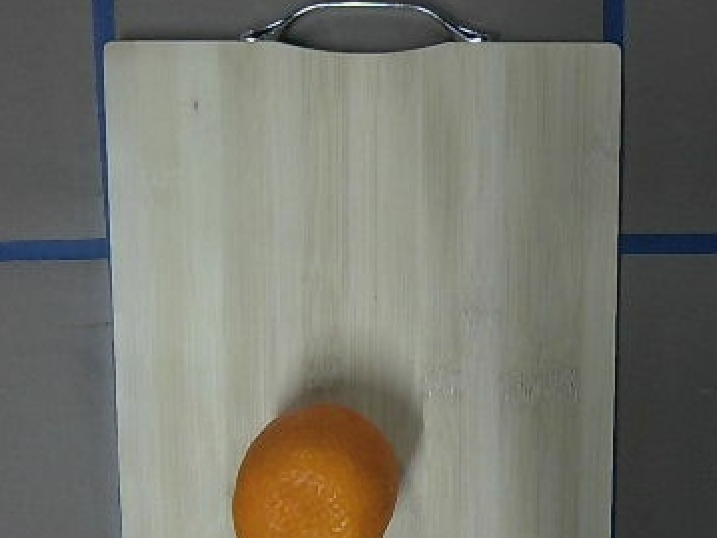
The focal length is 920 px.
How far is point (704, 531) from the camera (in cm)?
46.1
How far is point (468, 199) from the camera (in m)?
0.436
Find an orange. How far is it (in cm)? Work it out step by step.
Position in the image: (318, 483)
Endpoints: (240, 466), (390, 516)
Apparent span = √((390 − 240)² + (516 − 466)²) = 158 px
Actual span ≈ 6.8 cm
Depth = focal length × actual span ÷ apparent span = 920 × 6.8 ÷ 158 = 39.6 cm
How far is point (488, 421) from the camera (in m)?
0.449
